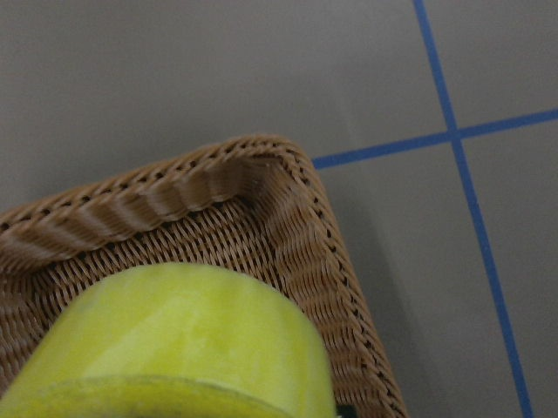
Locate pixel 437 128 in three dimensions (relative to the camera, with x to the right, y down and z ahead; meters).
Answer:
(0.141, -0.074, 0.361)

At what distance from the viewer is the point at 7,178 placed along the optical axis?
0.304 metres

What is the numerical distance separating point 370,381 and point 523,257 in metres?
0.200

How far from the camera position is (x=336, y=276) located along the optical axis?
265 mm

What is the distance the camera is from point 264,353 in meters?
0.129

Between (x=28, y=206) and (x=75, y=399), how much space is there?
0.608ft

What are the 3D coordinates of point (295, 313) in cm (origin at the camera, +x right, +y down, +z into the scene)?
(0.6, 4.0, 15.8)

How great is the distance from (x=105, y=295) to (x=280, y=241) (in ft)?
0.586

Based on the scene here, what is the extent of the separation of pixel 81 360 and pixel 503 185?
1.211 feet

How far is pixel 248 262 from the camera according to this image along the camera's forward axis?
0.309m

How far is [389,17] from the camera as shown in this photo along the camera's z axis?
363mm

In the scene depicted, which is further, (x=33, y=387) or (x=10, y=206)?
(x=10, y=206)

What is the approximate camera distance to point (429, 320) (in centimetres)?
34.5

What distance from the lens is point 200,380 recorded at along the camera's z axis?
111 millimetres

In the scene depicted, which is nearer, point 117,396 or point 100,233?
point 117,396

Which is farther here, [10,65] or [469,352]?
[469,352]

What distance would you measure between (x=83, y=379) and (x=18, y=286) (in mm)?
221

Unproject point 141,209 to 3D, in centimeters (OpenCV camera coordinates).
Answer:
(-9.3, -0.1, 27.4)

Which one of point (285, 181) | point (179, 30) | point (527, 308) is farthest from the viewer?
point (527, 308)

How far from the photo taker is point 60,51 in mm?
317

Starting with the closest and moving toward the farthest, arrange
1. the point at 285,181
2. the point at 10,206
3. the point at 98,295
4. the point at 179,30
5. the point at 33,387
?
the point at 33,387
the point at 98,295
the point at 285,181
the point at 10,206
the point at 179,30

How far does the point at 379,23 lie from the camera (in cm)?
36.1

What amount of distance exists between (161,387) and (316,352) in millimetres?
61
